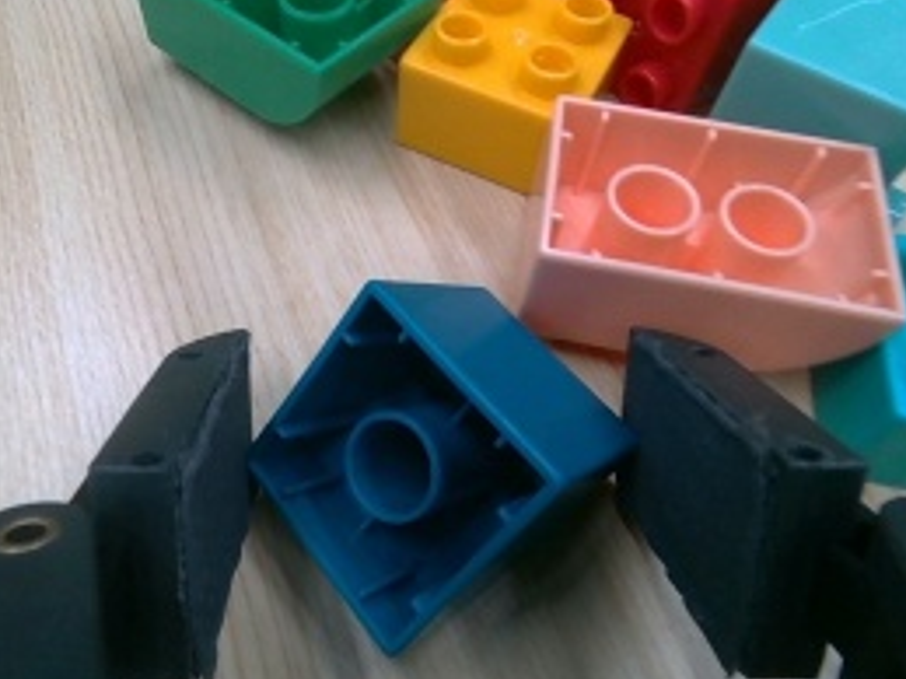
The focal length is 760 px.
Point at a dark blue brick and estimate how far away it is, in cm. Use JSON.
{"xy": [439, 453], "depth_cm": 7.3}
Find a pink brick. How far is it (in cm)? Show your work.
Pixel: (722, 236)
Edge pixels: (544, 217), (897, 272)
Size in the image = √((897 − 544)² + (272 − 217)²) = 357 px
Physical size ≈ 4.7 cm
Depth = focal length × physical size / size in the image = 760 × 4.7 / 357 = 10.0 cm
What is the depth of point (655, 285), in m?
0.100
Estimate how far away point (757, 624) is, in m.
0.067
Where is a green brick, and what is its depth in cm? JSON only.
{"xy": [288, 5], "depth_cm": 13.1}
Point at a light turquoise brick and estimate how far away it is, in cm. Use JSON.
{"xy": [862, 61], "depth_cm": 11.1}
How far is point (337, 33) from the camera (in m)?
0.128
